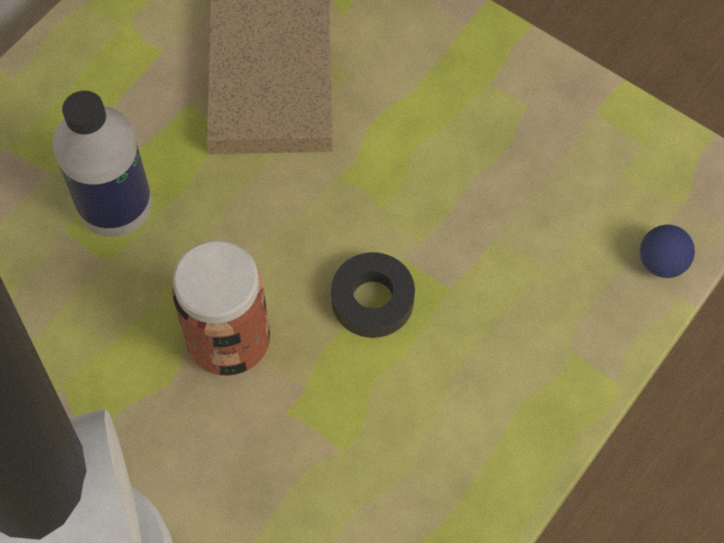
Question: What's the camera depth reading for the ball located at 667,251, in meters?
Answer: Around 1.049 m.

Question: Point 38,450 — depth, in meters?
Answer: Around 0.708 m.

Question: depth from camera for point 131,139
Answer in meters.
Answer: Around 1.019 m.

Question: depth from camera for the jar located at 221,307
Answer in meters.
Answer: Around 0.946 m.

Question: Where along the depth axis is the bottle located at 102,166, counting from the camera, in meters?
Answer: Around 1.006 m.

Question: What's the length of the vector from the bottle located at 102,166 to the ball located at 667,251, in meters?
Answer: Around 0.439 m.

